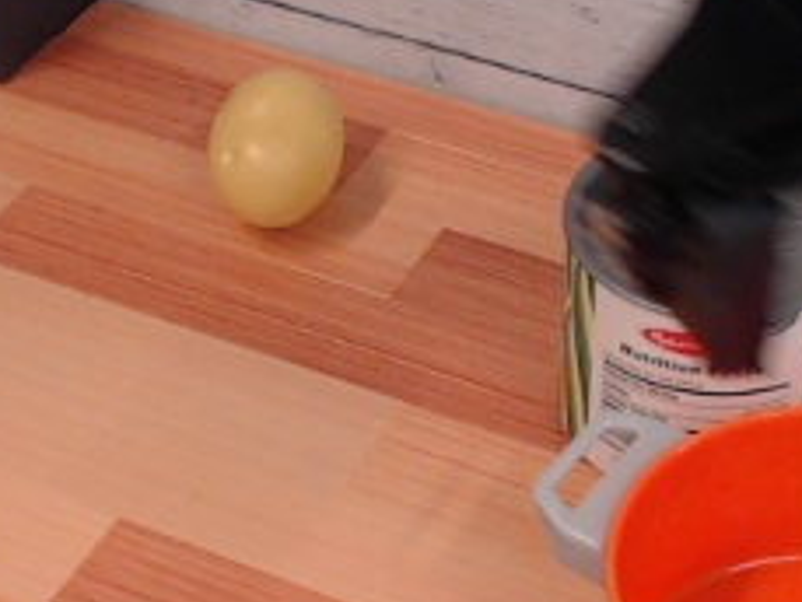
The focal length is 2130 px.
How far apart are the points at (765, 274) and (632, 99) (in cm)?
4.0
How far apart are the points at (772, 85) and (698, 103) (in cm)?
1.2
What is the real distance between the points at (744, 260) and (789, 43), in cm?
3.4
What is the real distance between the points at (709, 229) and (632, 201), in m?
0.013
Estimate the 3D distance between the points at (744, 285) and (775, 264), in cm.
0.6
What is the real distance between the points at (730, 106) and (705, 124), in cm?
0.5
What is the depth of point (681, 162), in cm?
32.4
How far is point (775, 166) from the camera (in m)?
0.336
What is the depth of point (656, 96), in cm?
31.7
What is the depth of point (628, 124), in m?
0.314
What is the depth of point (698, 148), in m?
0.325
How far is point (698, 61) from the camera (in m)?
0.321
